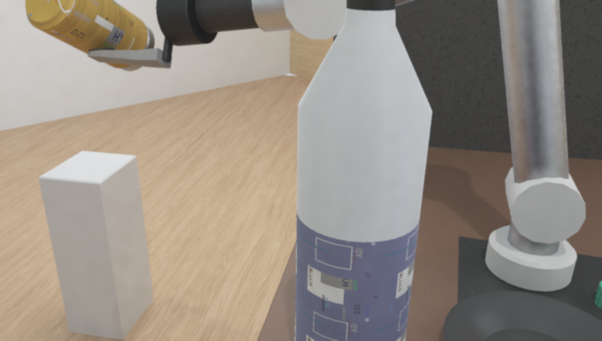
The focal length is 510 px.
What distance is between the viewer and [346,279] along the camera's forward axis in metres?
0.344

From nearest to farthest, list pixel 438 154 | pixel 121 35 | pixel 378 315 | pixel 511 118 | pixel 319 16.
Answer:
pixel 378 315 → pixel 319 16 → pixel 511 118 → pixel 121 35 → pixel 438 154

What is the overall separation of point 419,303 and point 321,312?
0.194m

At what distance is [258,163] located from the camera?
9.333 feet

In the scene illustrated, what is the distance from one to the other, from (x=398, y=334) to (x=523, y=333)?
0.169 m

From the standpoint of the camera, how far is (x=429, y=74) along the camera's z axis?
0.898m

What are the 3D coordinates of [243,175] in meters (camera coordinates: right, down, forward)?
(-0.302, 0.028, 2.689)

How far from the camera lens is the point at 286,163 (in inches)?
112.23

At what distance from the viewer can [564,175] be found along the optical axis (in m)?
0.514

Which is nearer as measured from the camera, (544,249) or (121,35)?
(544,249)

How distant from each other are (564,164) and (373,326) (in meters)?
0.283

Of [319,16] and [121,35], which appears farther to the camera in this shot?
[121,35]

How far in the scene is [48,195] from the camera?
54.56 inches

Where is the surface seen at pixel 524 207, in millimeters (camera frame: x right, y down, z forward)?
(224, 37, 516)

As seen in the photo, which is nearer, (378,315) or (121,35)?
(378,315)

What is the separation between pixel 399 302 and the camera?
14.35 inches

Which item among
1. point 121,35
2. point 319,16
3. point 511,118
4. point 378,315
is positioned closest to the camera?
point 378,315

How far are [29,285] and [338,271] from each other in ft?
5.813

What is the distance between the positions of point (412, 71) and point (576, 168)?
67.2 cm

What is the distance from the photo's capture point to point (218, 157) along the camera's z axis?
2.924 meters

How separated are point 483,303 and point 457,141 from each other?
0.487m

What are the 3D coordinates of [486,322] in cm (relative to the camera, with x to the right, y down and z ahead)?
(17.4, 14.2, 48.3)

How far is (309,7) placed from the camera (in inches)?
18.63
